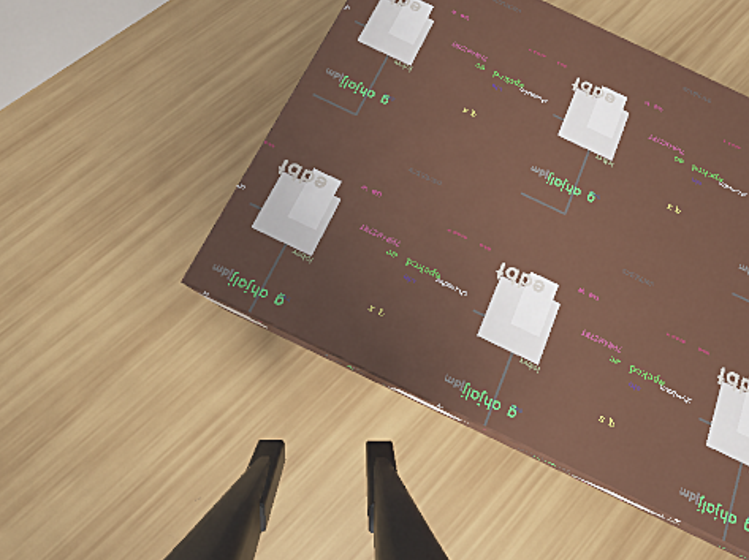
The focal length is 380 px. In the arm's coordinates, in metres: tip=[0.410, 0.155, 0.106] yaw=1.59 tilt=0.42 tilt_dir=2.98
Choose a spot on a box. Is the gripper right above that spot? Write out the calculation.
Box: at (520, 244)
Going straight down, the gripper lands at: (325, 436)
Gap right in the image ≈ 0.062 m
Gap up in the image ≈ 0.069 m
Image right, in the arm's axes = (cos(yaw), sin(yaw)) = (cos(1.59), sin(1.59)) = (-0.019, 1.000)
Image up, in the arm's axes = (-sin(yaw), cos(yaw)) = (-1.000, -0.019)
Move = gap right · image right + gap up · image up = 0.062 · (-0.019, 1.000) + 0.069 · (-1.000, -0.019) = (-0.070, 0.061) m
New position = tip + move = (0.410, 0.155) + (-0.070, 0.061) = (0.340, 0.216) m
Distance to move = √((-0.070)² + 0.061²) = 0.093 m
Lined up (within 0.02 m)? 0.093 ≥ 0.02, so no
